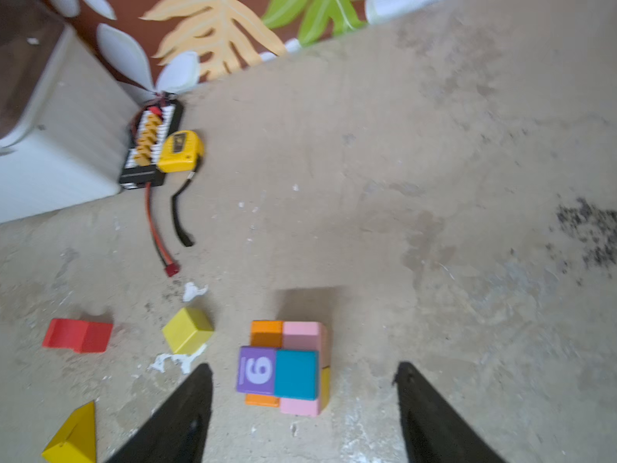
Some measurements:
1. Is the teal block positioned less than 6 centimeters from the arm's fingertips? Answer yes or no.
no
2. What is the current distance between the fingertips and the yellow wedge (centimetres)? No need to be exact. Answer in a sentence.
The gap is 30 centimeters.
